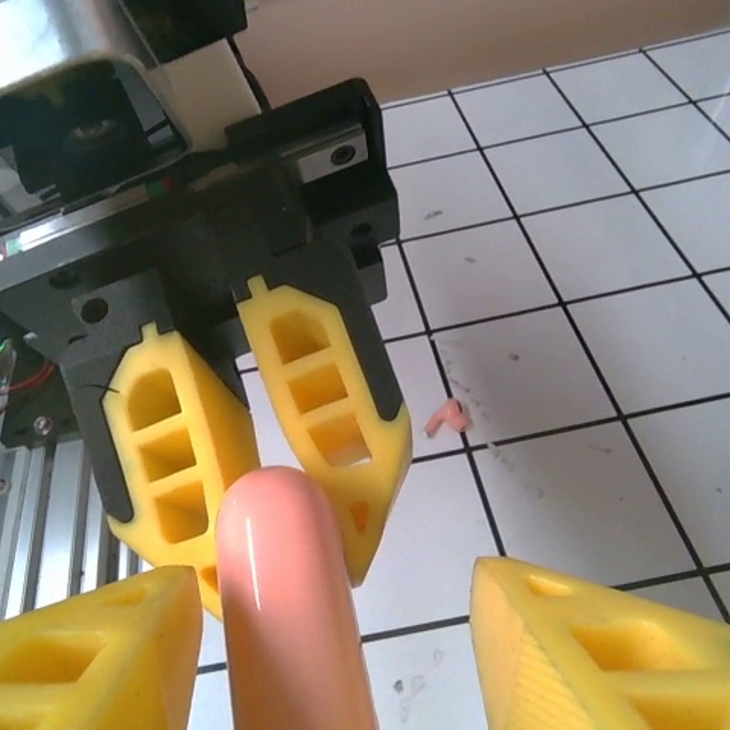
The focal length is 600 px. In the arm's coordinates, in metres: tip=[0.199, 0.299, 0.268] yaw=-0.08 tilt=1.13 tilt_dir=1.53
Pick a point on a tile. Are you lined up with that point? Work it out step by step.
Tile: at (665, 349)
Going straight down, the gripper lands at: (332, 593)
Error right in the image ≈ 0.207 m
Error up in the image ≈ 0.229 m
Image right, in the arm's axes = (cos(yaw), sin(yaw)) = (cos(-0.08), sin(-0.08)) = (0.997, -0.080)
Image up, in the arm's axes = (-sin(yaw), cos(yaw)) = (0.080, 0.997)
Move = error right × image right + error up × image up = 0.207 × (0.997, -0.080) + 0.229 × (0.080, 0.997) = (0.225, 0.212) m
Target = tip + move = (0.199, 0.299) + (0.225, 0.212) = (0.424, 0.511) m
Length of the move = √(0.225² + 0.212²) = 0.309 m
Lined up (within 0.02 m)? 0.309 ≥ 0.02, so no
